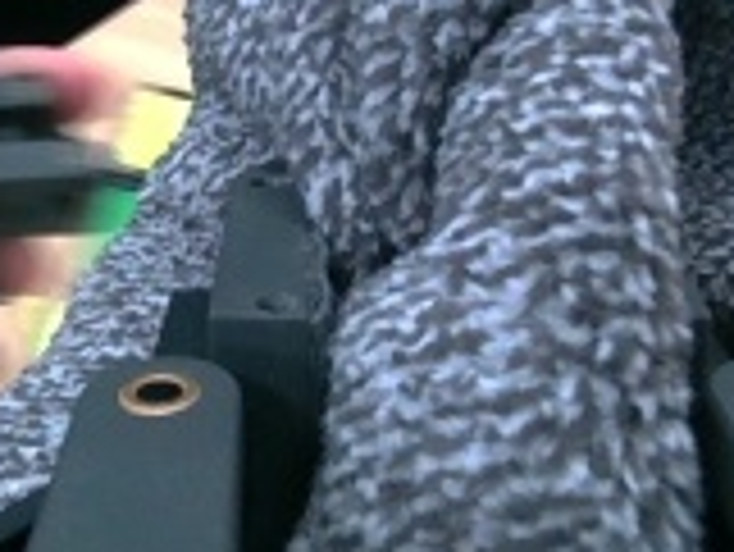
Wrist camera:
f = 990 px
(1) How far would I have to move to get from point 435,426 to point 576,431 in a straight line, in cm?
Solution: About 1.0 centimetres.
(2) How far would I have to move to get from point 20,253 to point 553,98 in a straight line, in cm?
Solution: About 16.6 centimetres.
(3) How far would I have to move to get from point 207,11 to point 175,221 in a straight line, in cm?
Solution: About 2.8 centimetres.
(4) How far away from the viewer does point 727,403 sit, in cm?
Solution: About 7.4 centimetres.
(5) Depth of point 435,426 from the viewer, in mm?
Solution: About 72 millimetres.
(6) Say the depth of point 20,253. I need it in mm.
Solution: About 218 millimetres.
